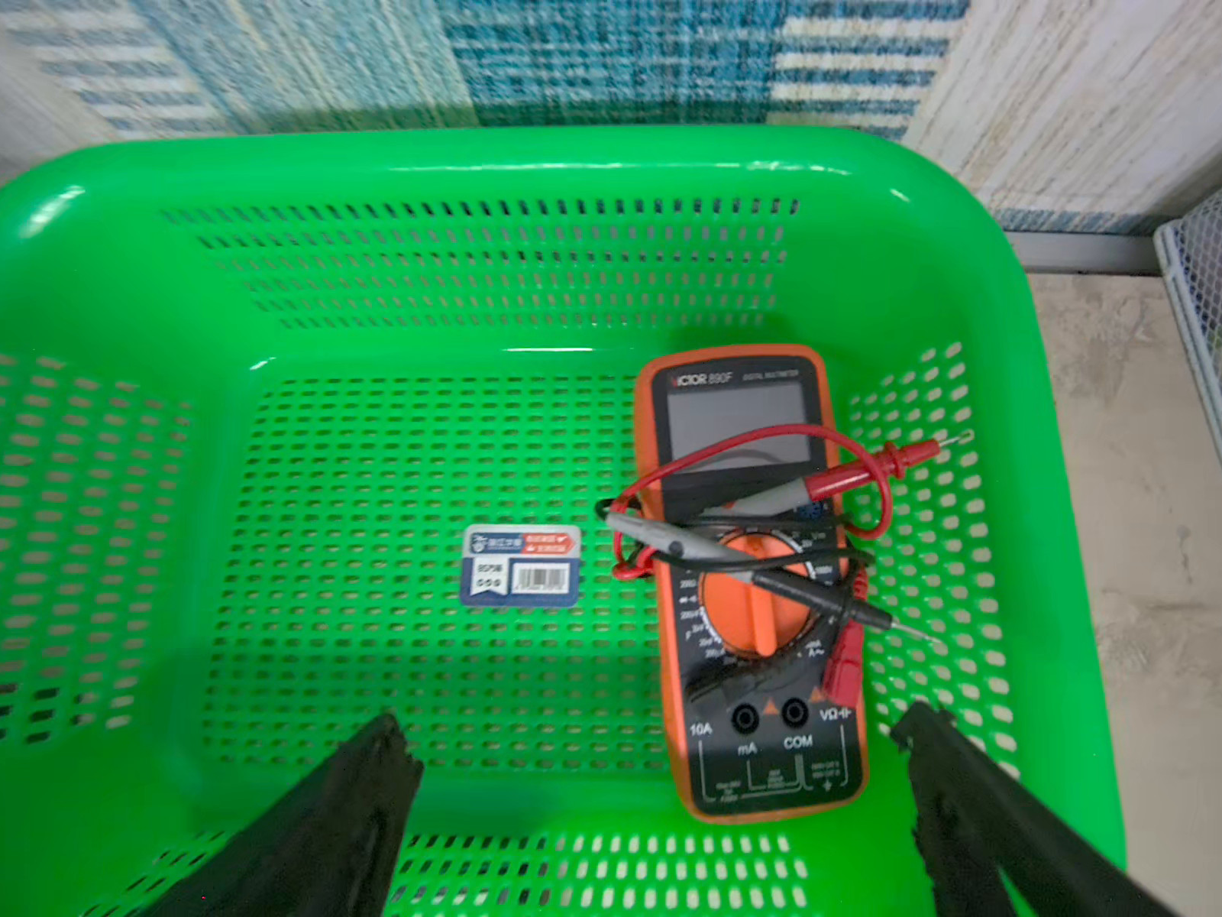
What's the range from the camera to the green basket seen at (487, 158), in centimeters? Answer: Depth: 18.2 centimeters.
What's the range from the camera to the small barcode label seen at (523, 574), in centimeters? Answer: Depth: 24.0 centimeters.
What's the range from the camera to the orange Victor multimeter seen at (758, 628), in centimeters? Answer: Depth: 19.3 centimeters.
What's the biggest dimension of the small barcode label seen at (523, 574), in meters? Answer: About 0.056 meters, I think.
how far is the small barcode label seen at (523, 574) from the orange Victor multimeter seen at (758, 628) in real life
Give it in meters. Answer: Just about 0.111 meters.
